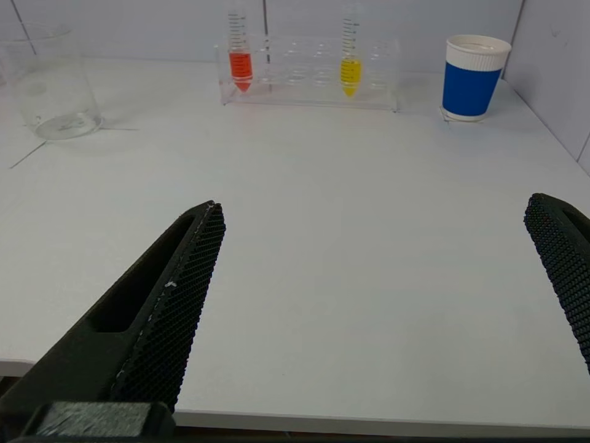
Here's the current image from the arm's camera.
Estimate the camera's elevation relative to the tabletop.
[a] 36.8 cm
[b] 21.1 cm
[b]
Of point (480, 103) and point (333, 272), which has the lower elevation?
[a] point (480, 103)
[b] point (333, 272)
[b]
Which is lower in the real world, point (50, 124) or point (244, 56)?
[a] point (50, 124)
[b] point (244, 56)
[a]
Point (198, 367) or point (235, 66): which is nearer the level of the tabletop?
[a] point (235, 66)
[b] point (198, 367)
[b]
